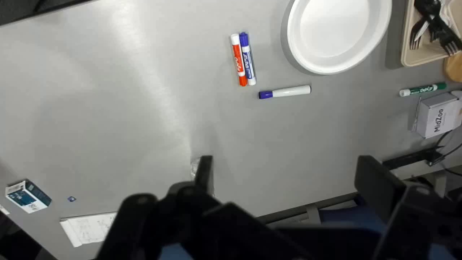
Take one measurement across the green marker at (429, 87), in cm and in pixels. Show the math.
Real size ≈ 12.9 cm
Opposite edges: (399, 93), (446, 85)
Size in pixels = √((446 − 399)² + (93 − 85)²) = 48 px
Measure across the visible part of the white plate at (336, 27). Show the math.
Real size ≈ 21.8 cm
Opposite edges: (287, 37), (382, 37)
Size in pixels = 382 − 287 = 95 px
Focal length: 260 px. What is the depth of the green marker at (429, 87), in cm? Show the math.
Distance from the camera = focal length × real size ÷ size in pixels = 260 × 12.9 ÷ 48 = 69.9 cm
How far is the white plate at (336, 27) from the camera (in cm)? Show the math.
Distance from the camera = focal length × real size ÷ size in pixels = 260 × 21.8 ÷ 95 = 59.7 cm
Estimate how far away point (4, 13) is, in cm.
49.3
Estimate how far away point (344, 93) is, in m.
0.688
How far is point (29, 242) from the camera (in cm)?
140.2
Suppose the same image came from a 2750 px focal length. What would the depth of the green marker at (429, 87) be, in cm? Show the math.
Distance from the camera = focal length × real size ÷ size in pixels = 2750 × 12.9 ÷ 48 = 739.1 cm
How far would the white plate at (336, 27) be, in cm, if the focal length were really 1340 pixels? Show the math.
Distance from the camera = focal length × real size ÷ size in pixels = 1340 × 21.8 ÷ 95 = 307.5 cm
